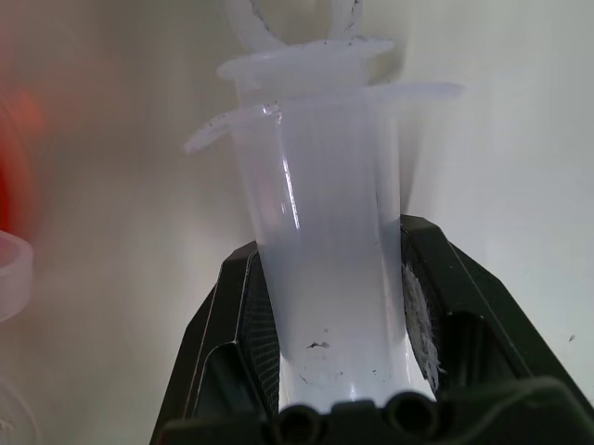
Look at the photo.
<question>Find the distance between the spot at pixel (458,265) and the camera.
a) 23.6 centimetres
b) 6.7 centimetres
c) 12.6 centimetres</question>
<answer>b</answer>
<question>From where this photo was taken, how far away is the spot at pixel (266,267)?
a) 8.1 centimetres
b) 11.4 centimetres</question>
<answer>a</answer>
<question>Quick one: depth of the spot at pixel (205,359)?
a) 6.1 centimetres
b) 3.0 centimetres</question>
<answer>a</answer>
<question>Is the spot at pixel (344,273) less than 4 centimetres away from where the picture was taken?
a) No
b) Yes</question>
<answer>a</answer>
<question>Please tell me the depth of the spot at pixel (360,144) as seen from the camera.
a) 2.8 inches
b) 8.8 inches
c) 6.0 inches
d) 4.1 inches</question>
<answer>a</answer>
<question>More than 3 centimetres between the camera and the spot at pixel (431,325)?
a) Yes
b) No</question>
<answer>a</answer>
